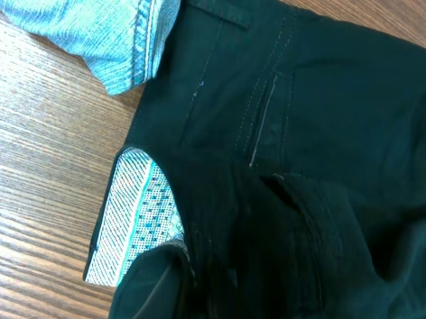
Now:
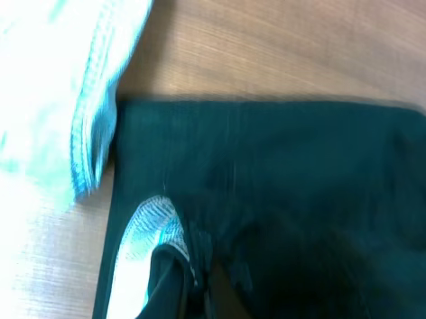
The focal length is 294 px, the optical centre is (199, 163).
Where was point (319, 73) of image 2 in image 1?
[378, 12]
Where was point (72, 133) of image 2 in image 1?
[139, 8]
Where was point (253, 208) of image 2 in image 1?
[289, 133]
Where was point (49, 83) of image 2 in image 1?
out of view
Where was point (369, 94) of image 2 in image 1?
[421, 45]
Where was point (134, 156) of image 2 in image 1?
[185, 56]
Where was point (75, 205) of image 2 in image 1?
[118, 96]
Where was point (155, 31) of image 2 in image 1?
out of view
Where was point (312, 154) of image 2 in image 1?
[355, 93]
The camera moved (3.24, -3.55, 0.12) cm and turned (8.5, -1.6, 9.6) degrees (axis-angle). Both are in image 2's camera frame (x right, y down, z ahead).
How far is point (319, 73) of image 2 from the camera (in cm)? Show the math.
Same point in image 1: (378, 12)
Lens distortion: small
Corrected for the turn = (378, 12) rotated by (-8.5, 1.6, -9.6) degrees = (354, 35)
Parallax in y = 35 - 73 = -38 px
Pixels from centre = 35 - 163 = -128 px
Depth = (focal length * move down - pixels from centre * move ahead) / parallax = (294 * (-3.55) - (-128) * 0.12) / (-38) = (-1043.7 - (-15.36)) / (-38) = -1028.34 / (-38) = 27.1 cm
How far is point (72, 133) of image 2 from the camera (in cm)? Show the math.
Same point in image 1: (139, 8)
Lens distortion: small
Corrected for the turn = (139, 8) rotated by (-8.5, 1.6, -9.6) degrees = (131, 71)
Parallax in y = 71 - 133 = -62 px
Pixels from centre = 71 - 163 = -92 px
Depth = (focal length * move down - pixels from centre * move ahead) / parallax = (294 * (-3.55) - (-92) * 0.12) / (-62) = (-1043.7 - (-11.04)) / (-62) = -1032.66 / (-62) = 16.7 cm
